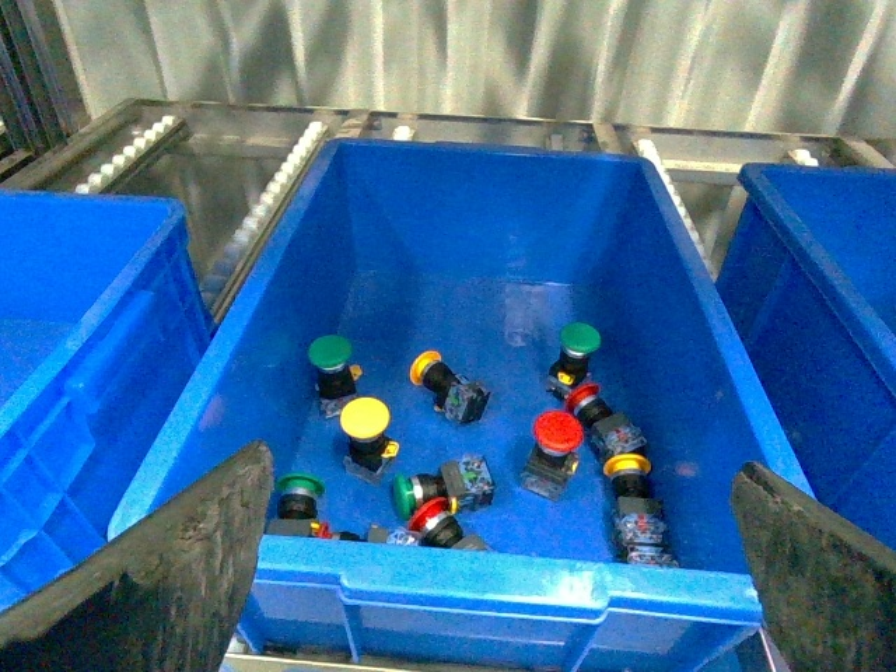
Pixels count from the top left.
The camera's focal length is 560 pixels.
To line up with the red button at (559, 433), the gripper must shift right.
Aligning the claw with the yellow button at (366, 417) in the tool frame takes 7 cm to the left and 21 cm down.
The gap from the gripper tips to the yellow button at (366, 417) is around 36 cm.
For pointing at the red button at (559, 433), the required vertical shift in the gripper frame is down.
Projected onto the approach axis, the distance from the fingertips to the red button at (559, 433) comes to 27 cm.
